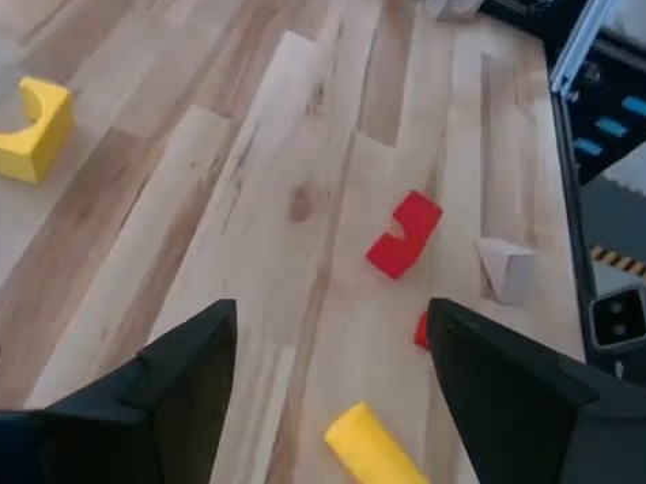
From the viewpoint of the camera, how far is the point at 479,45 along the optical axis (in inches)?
21.32

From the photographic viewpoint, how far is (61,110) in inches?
11.03

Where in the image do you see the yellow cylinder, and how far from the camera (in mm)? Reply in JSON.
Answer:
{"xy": [376, 449], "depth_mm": 239}

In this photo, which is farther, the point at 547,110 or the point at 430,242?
the point at 547,110

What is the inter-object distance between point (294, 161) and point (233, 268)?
0.111 m

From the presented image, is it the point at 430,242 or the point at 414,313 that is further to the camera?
the point at 430,242

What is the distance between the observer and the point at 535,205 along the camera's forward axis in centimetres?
42.5

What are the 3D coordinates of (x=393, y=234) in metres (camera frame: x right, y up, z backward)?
(0.055, 0.006, -0.352)

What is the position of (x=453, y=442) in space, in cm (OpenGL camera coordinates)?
(8.3, -12.8, -28.5)

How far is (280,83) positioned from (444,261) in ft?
0.691

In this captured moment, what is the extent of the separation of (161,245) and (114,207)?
1.60 inches

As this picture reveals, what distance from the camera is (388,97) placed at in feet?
1.426

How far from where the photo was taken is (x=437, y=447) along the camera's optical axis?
0.916ft

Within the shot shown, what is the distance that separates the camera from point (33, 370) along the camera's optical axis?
0.223 m

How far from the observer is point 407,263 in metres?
0.314

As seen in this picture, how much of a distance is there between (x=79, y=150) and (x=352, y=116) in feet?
0.754

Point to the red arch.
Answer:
(404, 237)

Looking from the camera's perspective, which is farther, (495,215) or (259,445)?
(495,215)

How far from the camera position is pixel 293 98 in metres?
0.390
